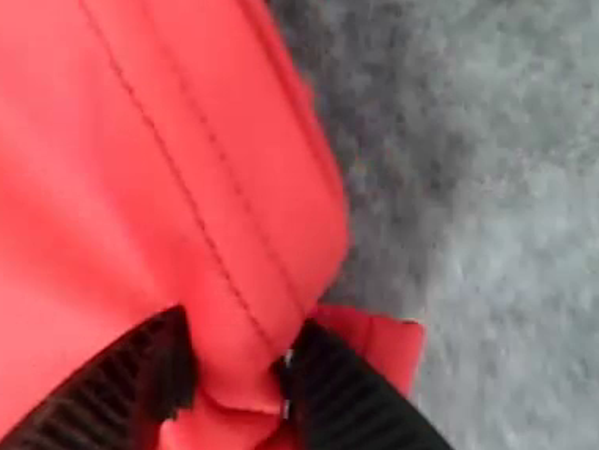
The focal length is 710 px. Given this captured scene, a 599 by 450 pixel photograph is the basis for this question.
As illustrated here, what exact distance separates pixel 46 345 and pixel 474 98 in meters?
0.096

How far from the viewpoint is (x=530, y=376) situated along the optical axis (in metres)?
0.132

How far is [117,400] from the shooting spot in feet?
0.339

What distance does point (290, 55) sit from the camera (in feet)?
0.373

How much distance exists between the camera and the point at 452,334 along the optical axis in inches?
5.12

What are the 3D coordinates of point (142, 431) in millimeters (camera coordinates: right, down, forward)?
(-23, 30, 101)

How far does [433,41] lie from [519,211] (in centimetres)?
3.2

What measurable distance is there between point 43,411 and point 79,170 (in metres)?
0.047

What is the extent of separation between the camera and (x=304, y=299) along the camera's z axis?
12.6cm

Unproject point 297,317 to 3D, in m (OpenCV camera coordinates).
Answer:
(0.000, 0.016, 0.127)

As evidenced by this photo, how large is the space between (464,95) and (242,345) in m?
0.056

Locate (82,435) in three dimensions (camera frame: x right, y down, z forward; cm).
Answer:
(-2.9, 2.9, 9.6)

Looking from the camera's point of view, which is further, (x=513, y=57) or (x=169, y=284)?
(x=169, y=284)

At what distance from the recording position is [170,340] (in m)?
0.120

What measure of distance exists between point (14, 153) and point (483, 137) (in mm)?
82

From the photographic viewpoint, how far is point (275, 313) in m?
0.126

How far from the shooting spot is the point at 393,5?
109 millimetres

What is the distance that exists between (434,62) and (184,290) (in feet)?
0.194

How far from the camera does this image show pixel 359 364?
0.369ft

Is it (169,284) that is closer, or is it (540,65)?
(540,65)
